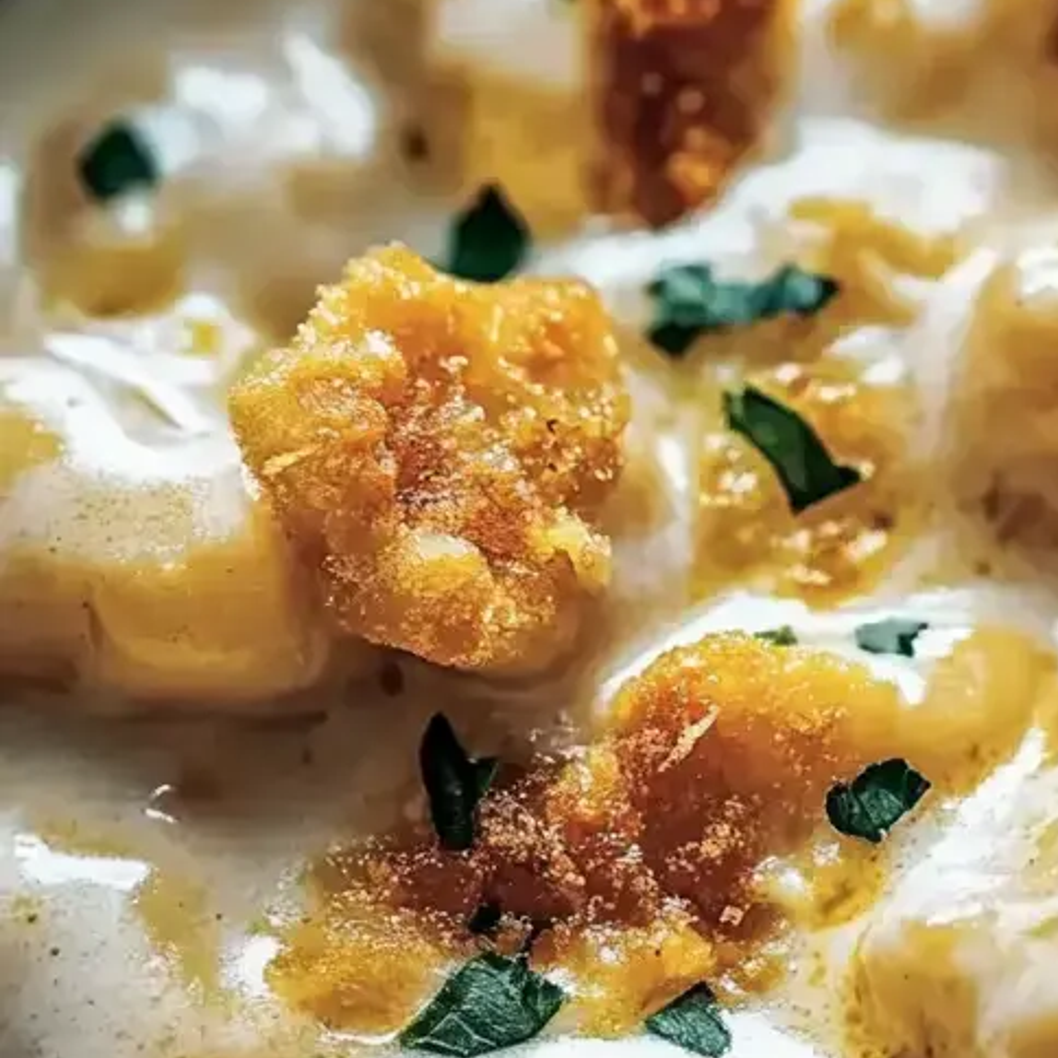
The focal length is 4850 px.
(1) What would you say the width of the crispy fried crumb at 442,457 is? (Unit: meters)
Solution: 0.024 m
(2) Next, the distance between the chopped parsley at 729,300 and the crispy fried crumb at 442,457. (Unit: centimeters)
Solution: 2.6 cm
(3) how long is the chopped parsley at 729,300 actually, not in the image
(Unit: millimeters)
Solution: 11 mm
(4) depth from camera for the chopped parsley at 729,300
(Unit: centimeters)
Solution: 28.0 cm
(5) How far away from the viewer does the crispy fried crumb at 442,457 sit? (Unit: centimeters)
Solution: 26.1 cm
